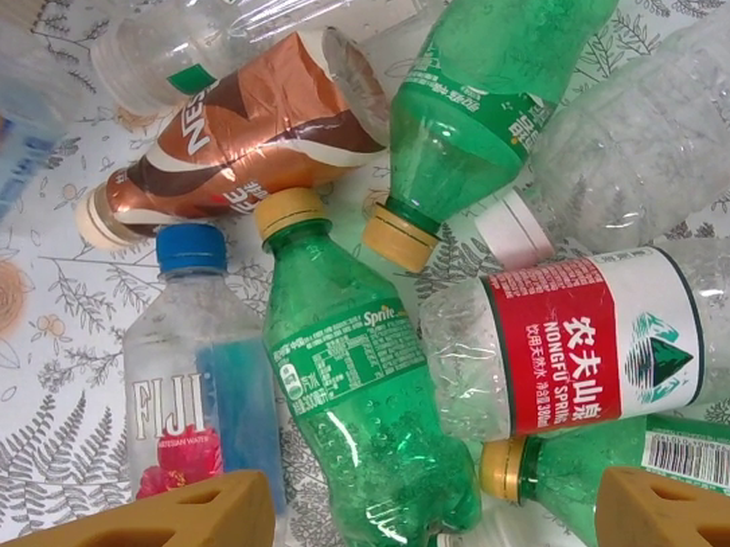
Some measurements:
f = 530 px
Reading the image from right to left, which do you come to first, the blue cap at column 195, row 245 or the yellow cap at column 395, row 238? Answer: the yellow cap
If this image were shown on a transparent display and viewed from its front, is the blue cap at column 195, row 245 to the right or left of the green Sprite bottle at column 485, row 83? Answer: left
